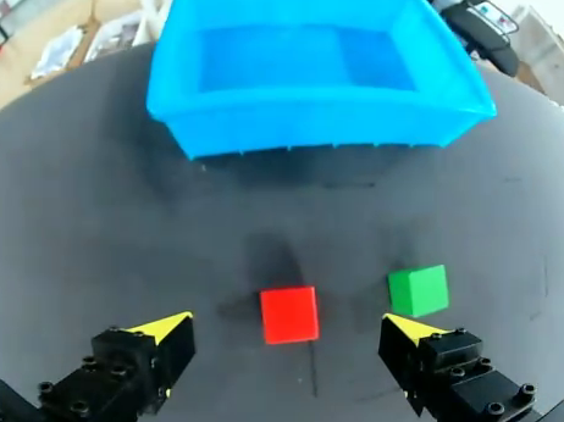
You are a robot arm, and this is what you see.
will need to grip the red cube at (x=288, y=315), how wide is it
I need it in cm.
Approx. 3.2 cm.

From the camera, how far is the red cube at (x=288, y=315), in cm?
Approx. 13.6 cm.

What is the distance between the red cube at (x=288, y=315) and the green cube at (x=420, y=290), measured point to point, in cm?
Approx. 8.3 cm.

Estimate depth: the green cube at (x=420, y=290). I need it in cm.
Approx. 14.2 cm.

